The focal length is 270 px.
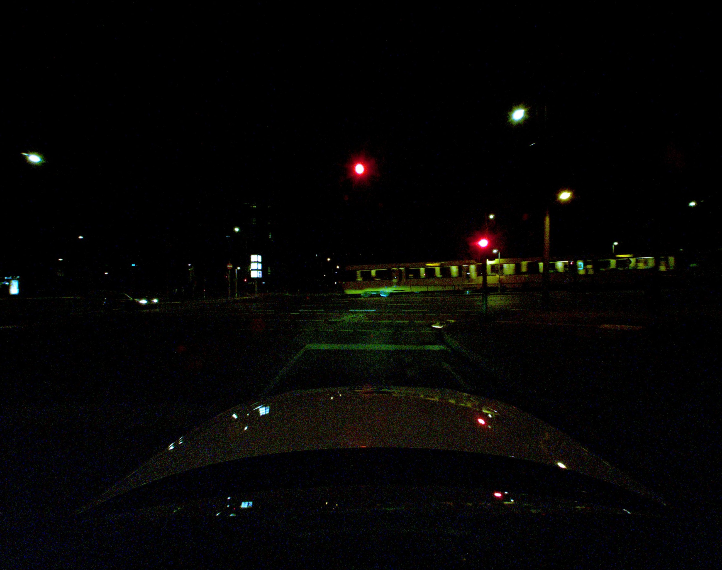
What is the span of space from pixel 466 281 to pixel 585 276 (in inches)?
449

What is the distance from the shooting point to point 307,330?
893 cm

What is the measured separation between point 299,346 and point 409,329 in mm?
3953

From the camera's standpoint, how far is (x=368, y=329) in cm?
914

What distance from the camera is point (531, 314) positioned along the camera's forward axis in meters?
11.5

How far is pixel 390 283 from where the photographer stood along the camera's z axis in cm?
2819

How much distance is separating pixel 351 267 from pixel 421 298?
8.59 m

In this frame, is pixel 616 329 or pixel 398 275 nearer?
pixel 616 329

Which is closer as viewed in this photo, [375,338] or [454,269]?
[375,338]

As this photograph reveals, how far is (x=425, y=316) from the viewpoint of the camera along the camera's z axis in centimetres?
1257

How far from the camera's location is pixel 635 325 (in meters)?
7.66

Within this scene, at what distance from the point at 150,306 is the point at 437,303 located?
2342cm

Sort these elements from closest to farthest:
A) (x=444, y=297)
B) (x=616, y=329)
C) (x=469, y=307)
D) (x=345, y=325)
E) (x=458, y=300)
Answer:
(x=616, y=329)
(x=345, y=325)
(x=469, y=307)
(x=458, y=300)
(x=444, y=297)

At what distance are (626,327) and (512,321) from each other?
3045 millimetres

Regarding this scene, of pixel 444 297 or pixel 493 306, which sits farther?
pixel 444 297

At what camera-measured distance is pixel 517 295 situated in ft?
74.4

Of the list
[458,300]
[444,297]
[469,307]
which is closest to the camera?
[469,307]

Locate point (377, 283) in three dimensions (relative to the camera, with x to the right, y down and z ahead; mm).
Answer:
(1193, -2, 28338)

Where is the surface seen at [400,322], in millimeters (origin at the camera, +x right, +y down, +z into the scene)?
(1347, 1527, 10684)

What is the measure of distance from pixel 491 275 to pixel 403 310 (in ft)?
52.7

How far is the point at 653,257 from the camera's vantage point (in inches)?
1020

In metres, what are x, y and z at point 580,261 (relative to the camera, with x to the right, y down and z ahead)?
(21.05, -2.11, 26.58)

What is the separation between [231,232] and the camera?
6187cm
